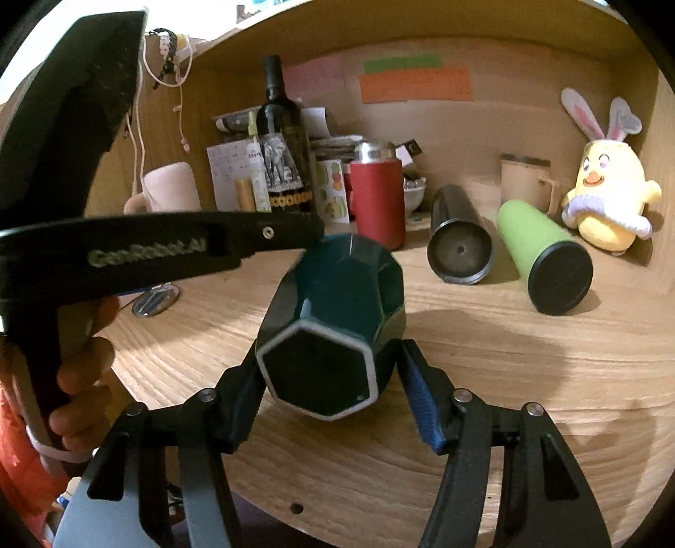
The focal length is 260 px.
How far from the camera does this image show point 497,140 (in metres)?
0.34

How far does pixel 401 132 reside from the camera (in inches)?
16.42

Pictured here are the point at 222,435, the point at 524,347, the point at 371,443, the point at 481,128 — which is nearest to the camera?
the point at 222,435

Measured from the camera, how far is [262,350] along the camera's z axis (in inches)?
3.41

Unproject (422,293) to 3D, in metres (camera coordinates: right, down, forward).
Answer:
(0.080, 0.011, 0.222)

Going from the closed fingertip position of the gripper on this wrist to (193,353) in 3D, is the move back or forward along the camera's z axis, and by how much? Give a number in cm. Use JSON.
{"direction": "forward", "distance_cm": 5.3}

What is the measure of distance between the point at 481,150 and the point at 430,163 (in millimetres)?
101

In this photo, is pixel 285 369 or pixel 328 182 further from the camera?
pixel 328 182

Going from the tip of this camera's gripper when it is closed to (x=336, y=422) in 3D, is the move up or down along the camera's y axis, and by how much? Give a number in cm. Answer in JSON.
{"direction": "down", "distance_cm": 3.8}

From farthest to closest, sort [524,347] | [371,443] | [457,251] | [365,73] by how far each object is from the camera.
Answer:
[365,73]
[457,251]
[524,347]
[371,443]

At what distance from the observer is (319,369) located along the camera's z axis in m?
0.09

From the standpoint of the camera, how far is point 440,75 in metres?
0.33

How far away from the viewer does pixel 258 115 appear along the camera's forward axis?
321mm

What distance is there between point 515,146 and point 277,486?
1.764 ft

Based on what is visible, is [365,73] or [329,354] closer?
[329,354]

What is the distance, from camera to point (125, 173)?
0.28 m

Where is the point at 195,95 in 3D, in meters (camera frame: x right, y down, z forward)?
(-0.261, -0.351, 0.348)

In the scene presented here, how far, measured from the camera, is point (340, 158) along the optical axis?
14.97 inches

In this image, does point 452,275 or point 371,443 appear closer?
point 371,443

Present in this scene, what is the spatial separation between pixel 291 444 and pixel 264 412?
1.10 inches

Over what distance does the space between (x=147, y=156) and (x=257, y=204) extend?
8.60 inches

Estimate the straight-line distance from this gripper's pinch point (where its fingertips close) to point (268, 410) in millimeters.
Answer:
54

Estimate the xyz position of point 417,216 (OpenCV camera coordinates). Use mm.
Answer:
(146, -113, 428)

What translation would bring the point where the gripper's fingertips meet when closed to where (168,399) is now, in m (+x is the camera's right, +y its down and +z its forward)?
(-0.115, 0.045, 0.010)

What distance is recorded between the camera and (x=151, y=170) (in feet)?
1.05

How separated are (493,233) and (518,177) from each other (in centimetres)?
9.9

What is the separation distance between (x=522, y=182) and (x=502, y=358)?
30.0cm
